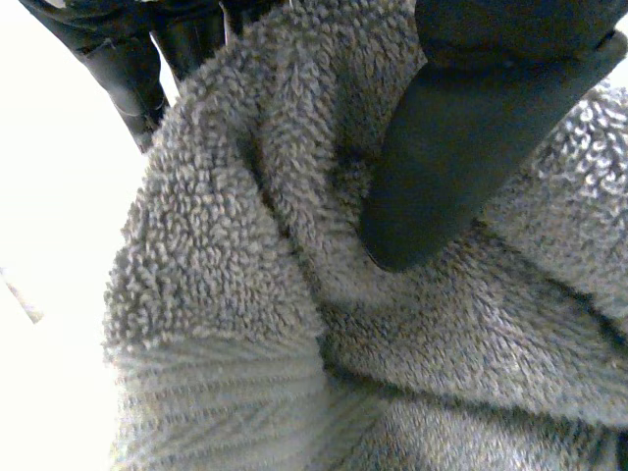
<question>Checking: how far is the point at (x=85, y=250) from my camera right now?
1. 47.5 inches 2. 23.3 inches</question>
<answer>2</answer>
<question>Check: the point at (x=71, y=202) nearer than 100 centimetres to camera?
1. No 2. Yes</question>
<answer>2</answer>
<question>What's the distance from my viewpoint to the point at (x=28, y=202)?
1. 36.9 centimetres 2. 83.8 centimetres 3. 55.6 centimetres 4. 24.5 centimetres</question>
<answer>3</answer>
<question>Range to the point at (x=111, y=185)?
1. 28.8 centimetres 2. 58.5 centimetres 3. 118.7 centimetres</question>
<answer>2</answer>
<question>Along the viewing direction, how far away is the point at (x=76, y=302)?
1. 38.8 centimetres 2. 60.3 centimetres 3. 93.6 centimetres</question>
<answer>2</answer>
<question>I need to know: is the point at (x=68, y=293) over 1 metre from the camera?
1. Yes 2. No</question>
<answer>2</answer>
